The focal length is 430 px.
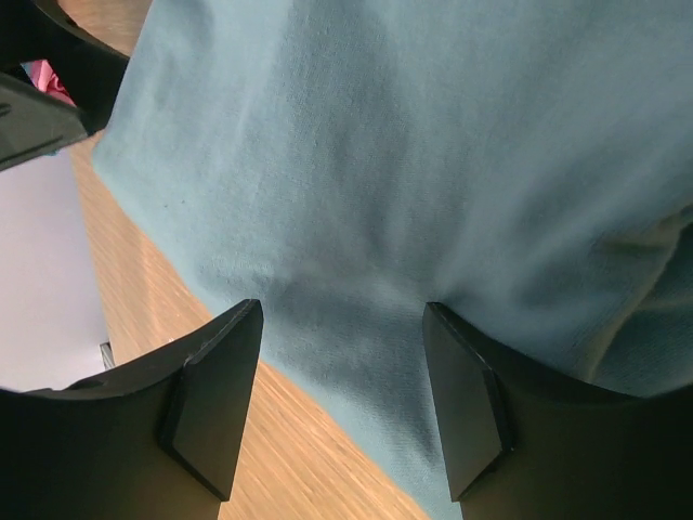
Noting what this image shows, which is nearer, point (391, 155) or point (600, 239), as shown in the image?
point (600, 239)

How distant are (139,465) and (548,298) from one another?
10.1 centimetres

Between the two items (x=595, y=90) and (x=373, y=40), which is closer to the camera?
(x=595, y=90)

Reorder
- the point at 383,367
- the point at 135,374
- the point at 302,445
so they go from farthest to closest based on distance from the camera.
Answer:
1. the point at 302,445
2. the point at 383,367
3. the point at 135,374

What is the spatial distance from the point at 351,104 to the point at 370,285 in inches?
2.61

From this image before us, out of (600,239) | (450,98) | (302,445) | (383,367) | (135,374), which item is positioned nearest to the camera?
(135,374)

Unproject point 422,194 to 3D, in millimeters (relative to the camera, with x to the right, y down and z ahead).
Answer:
(24, -21, 138)

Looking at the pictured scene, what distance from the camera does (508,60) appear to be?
0.359ft

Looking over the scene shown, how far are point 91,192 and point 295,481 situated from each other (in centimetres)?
47.2

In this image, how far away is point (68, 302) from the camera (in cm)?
75.8

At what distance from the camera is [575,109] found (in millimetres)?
102

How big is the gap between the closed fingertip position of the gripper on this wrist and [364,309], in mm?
22

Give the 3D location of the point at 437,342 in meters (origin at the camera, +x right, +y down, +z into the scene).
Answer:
(0.027, 0.025, 0.129)

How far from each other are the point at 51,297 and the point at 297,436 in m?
0.665

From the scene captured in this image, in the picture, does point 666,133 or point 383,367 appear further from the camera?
point 383,367

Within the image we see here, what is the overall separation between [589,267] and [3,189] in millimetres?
790

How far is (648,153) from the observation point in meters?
0.092

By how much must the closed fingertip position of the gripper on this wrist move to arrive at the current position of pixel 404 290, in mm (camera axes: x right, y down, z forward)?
(23, -7, 6)

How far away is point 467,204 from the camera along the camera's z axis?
0.129 metres

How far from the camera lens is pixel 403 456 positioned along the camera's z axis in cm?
16.4

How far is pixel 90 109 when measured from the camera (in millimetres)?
283

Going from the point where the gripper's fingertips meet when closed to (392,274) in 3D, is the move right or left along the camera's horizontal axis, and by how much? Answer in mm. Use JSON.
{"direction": "right", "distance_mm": 19}

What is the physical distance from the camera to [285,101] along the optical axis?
0.527ft

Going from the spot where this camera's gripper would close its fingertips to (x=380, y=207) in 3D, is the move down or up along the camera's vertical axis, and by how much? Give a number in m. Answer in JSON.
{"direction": "up", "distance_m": 0.036}

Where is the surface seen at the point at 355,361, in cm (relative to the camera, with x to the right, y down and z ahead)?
(0.3, 4.1, 17.2)

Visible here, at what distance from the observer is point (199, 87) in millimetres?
190

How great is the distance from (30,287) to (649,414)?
87.3 centimetres
